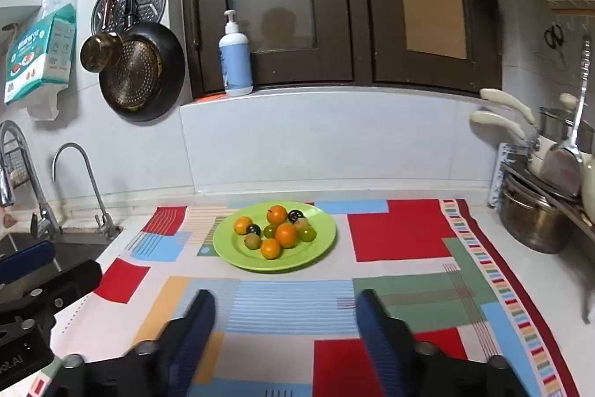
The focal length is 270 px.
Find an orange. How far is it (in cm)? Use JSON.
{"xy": [270, 248], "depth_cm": 42.8}
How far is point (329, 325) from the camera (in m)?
0.323
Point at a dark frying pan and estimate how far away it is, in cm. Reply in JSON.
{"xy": [140, 78], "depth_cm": 43.7}
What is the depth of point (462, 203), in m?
0.521
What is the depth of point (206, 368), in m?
0.275
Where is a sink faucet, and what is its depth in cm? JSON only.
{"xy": [105, 226], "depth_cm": 55.3}
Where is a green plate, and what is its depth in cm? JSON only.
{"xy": [228, 244], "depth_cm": 47.1}
